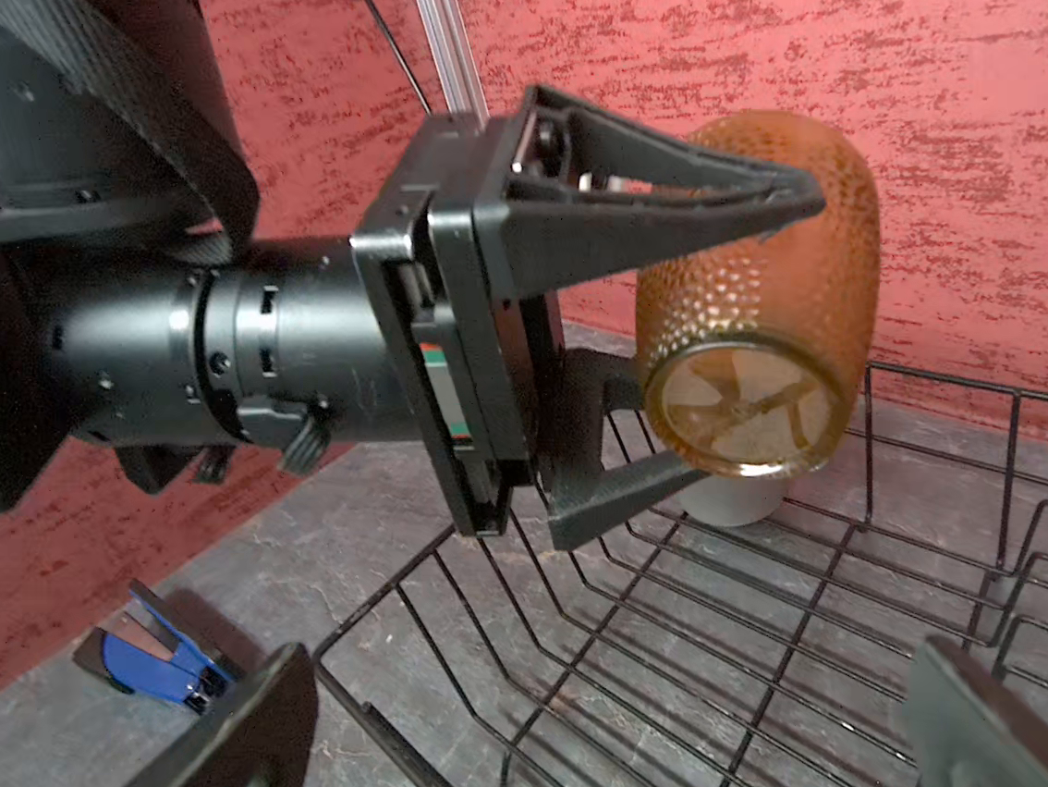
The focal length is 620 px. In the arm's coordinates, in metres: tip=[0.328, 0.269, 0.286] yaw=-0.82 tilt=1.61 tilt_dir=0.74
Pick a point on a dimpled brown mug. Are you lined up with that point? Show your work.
Dimpled brown mug: pixel (752, 313)
Going straight down, the gripper lands: below the picture
Gap right in the picture ≈ 0.041 m
Gap up in the picture ≈ 0.064 m
Picture right, in the arm's axes = (cos(yaw), sin(yaw)) = (cos(-0.82), sin(-0.82)) = (0.682, -0.731)
Picture up, in the arm's axes = (-sin(yaw), cos(yaw)) = (0.731, 0.682)
Move = gap right × picture right + gap up × picture up = 0.041 × (0.682, -0.731) + 0.064 × (0.731, 0.682) = (0.075, 0.014) m
New position = tip + move = (0.328, 0.269) + (0.075, 0.014) = (0.403, 0.283) m
Distance to move = √(0.075² + 0.014²) = 0.076 m
Lined up (within 0.02 m)? 0.076 ≥ 0.02, so no
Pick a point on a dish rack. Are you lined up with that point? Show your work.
Dish rack: pixel (653, 710)
Going straight down, the gripper lands: below the picture
Gap right in the picture ≈ -0.028 m
Gap up in the picture ≈ 0.182 m
Picture right, in the arm's axes = (cos(yaw), sin(yaw)) = (cos(-0.82), sin(-0.82)) = (0.682, -0.731)
Picture up, in the arm's axes = (-sin(yaw), cos(yaw)) = (0.731, 0.682)
Move = gap right × picture right + gap up × picture up = -0.028 × (0.682, -0.731) + 0.182 × (0.731, 0.682) = (0.114, 0.145) m
New position = tip + move = (0.328, 0.269) + (0.114, 0.145) = (0.442, 0.414) m
Distance to move = √(0.114² + 0.145²) = 0.184 m
Lined up (within 0.02 m)? 0.184 ≥ 0.02, so no
